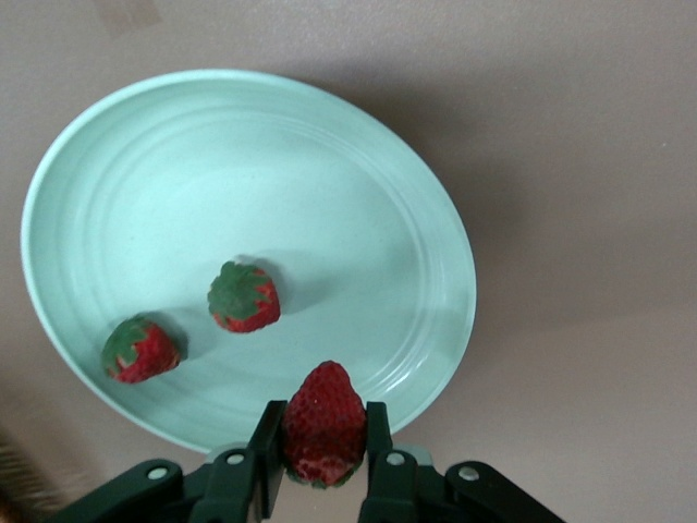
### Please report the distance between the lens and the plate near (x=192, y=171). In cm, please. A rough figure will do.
roughly 18 centimeters

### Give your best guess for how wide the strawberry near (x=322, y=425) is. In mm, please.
roughly 28 millimeters

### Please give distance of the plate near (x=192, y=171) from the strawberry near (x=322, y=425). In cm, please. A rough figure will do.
roughly 12 centimeters

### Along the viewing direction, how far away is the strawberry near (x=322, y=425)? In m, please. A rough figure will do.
roughly 0.14 meters

